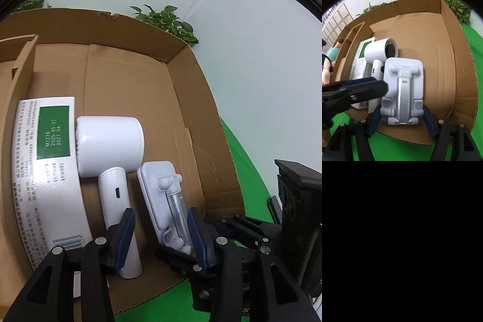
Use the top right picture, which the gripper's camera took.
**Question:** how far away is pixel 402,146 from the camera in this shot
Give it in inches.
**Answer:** 4.1 in

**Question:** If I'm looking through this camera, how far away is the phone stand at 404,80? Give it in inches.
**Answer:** 4.0 in

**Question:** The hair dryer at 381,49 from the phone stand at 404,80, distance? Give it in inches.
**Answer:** 2.6 in

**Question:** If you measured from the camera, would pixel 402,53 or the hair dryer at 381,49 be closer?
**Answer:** the hair dryer at 381,49

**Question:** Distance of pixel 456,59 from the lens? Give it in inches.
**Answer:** 4.8 in

